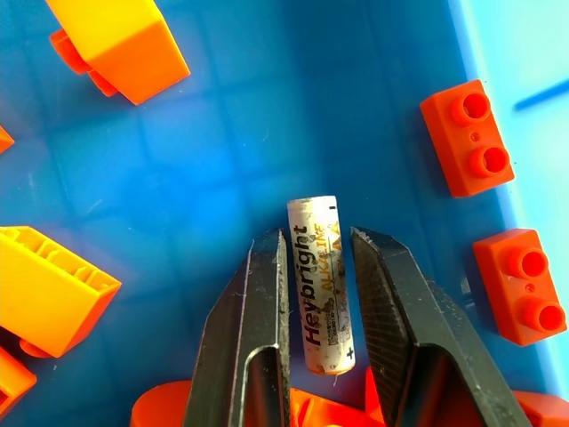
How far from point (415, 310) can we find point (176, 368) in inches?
2.71

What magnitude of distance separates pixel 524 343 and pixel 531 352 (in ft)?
0.039

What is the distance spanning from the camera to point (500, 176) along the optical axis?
0.096 m

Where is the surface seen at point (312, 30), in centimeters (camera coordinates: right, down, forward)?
(1.0, -5.4, 10.4)

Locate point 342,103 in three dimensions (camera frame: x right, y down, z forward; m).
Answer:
(0.019, -0.032, 0.104)

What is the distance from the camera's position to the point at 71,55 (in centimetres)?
7.8

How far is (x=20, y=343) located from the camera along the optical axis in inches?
3.72

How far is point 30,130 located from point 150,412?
0.267 feet

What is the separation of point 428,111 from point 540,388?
0.089 metres

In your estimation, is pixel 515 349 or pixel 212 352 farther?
pixel 515 349

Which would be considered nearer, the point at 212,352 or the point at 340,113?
the point at 212,352

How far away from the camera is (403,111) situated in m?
0.104

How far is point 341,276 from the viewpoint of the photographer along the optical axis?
0.310 feet

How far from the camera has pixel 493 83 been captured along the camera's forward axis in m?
0.104

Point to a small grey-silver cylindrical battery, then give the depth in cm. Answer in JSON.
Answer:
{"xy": [322, 283], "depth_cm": 9.2}

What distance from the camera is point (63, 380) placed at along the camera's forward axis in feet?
0.312

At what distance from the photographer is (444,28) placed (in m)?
0.103
